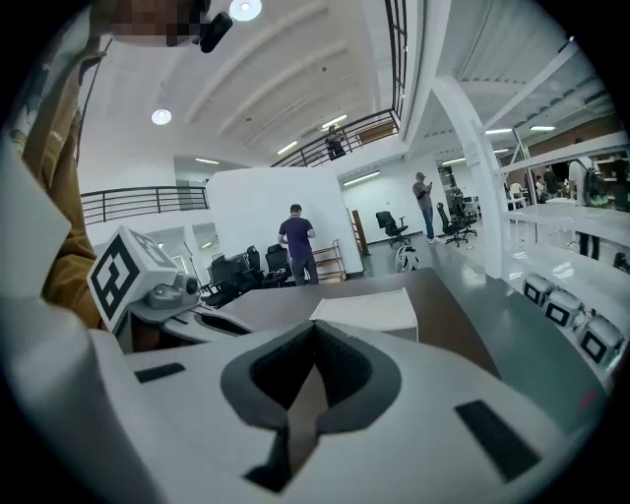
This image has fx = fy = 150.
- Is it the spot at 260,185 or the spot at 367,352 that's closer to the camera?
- the spot at 367,352
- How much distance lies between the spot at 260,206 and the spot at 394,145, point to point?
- 3.92 m
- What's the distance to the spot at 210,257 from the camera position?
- 7.92 m
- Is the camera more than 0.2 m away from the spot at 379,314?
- yes
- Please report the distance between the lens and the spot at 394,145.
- 3.29 m
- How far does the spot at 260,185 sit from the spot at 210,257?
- 7.18 m
